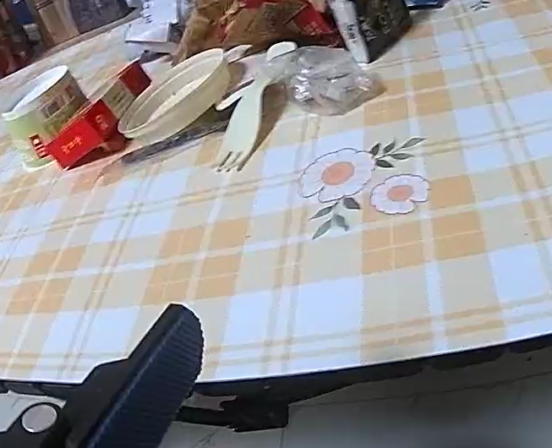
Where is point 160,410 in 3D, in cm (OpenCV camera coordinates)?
(-2.5, 3.7, 9.8)

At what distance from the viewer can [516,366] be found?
63.4 cm

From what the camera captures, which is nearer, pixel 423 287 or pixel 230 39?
pixel 423 287

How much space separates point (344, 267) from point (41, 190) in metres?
0.27

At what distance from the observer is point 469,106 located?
25.4 cm

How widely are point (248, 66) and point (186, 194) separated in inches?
4.74

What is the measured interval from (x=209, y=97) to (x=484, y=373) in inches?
21.14

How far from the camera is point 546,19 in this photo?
29.4cm

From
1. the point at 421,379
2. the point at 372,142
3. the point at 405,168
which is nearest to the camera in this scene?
the point at 405,168

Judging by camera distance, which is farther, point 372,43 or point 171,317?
point 372,43

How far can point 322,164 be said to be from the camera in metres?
0.26

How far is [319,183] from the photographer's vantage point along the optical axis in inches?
9.91

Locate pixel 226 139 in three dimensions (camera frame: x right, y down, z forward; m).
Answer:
(-0.030, -0.049, 0.307)

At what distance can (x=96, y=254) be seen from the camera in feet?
0.92

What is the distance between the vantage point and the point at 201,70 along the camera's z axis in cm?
35.6

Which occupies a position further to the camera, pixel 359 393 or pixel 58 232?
pixel 359 393

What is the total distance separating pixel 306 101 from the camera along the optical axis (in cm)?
30.8

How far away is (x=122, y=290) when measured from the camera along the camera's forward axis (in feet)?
0.82

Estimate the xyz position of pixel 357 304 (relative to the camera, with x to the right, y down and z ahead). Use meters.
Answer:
(0.029, 0.030, 0.190)

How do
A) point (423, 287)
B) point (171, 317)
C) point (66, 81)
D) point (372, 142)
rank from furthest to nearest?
point (66, 81) → point (372, 142) → point (423, 287) → point (171, 317)

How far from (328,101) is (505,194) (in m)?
0.13

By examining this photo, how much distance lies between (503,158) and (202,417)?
30.7 cm

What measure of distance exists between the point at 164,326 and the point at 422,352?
9.4 centimetres
